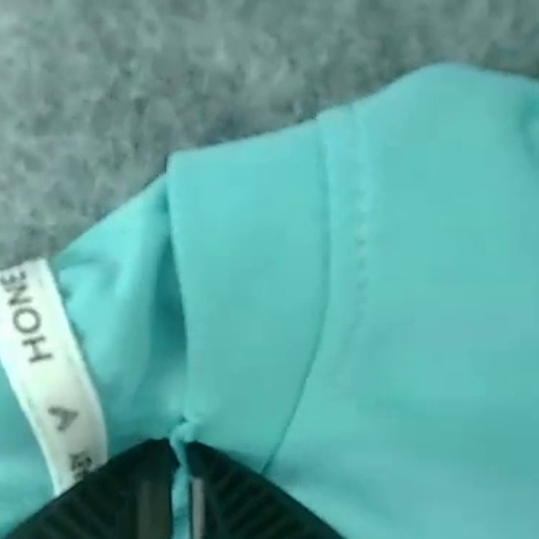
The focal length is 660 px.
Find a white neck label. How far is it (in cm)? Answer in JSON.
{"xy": [47, 372], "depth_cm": 9.8}
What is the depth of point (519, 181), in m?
0.093
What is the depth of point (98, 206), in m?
0.099
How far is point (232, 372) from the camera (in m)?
0.105
